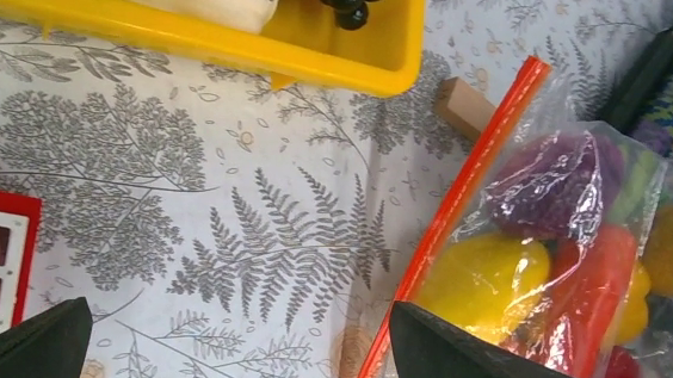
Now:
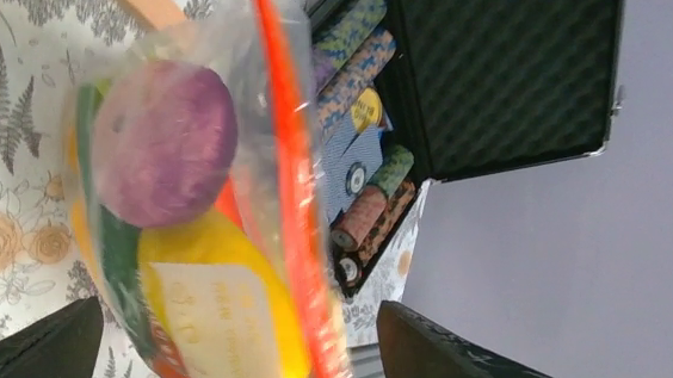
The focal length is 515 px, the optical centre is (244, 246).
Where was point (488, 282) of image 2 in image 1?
out of view
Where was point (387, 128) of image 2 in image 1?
out of view
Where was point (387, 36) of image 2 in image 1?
out of view
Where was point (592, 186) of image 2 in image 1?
out of view
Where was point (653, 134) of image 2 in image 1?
out of view
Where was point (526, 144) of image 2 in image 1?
out of view
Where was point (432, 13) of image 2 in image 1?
out of view
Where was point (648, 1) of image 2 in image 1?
out of view
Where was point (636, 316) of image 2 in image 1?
out of view
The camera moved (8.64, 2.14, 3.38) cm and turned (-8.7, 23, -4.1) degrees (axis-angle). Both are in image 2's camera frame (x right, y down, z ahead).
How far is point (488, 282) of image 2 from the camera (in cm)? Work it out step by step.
Same point in image 1: out of view, so can't triangulate
Depth ≈ 75.3 cm
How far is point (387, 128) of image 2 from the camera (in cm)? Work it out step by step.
Same point in image 1: out of view, so can't triangulate
Depth ≈ 59.5 cm
